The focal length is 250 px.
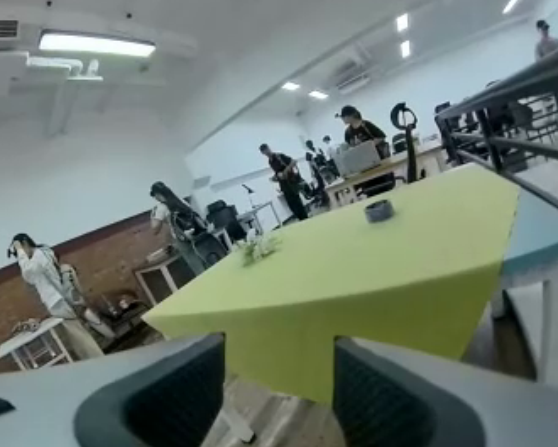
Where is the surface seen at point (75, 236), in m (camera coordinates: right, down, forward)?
(-2.474, 0.167, 2.614)

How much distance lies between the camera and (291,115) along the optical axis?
622.7cm

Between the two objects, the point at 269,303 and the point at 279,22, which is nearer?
the point at 269,303

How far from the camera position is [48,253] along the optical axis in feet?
5.992

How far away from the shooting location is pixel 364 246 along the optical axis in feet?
2.051

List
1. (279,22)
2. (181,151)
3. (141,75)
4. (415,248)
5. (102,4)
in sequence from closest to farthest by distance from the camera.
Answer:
(415,248) → (102,4) → (279,22) → (141,75) → (181,151)

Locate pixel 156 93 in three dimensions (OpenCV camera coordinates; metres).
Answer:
(-2.085, -2.206, 3.816)

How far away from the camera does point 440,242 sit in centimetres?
45.3

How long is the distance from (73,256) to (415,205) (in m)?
3.429

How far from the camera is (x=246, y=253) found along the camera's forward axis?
95.0cm

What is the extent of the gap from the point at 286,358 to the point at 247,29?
359.6 cm

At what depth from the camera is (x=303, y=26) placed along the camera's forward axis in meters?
2.479

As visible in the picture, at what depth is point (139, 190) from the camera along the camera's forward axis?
337.8 cm

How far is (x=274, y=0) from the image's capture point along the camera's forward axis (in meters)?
2.483

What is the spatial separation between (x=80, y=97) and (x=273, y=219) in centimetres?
418.5

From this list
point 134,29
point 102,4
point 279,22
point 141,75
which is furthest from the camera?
point 141,75

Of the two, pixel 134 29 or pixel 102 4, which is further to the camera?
pixel 134 29

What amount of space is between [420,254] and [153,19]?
3.481 meters

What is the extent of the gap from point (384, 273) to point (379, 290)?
0.051 m

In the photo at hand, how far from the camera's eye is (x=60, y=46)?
1470 mm

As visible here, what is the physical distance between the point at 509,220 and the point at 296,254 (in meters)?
0.568

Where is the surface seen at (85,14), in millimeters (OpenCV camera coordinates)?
(-1921, -2080, 1716)
